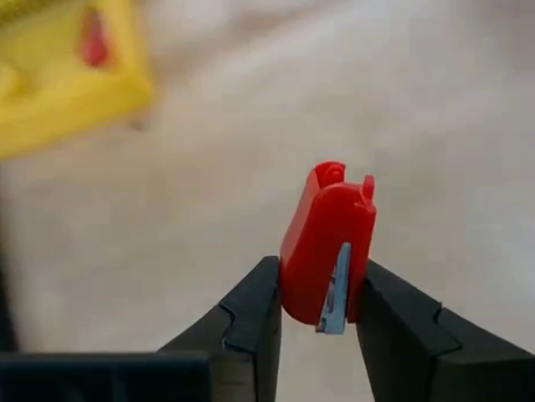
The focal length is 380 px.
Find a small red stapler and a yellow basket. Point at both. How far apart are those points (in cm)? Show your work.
Small red stapler: pixel (327, 250), depth: about 8.6 cm
Yellow basket: pixel (11, 82), depth: about 23.7 cm
Offset in the image plane: about 20.3 cm
Depth offset = 23.7 - 8.6 = 15.1 cm
Straight-line distance = sqrt(offset in the image plane^2 + depth offset^2) = sqrt(20.3^2 + 15.1^2) = 25.3 cm
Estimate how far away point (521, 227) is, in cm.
17.9
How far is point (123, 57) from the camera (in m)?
0.190
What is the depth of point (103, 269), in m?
0.220
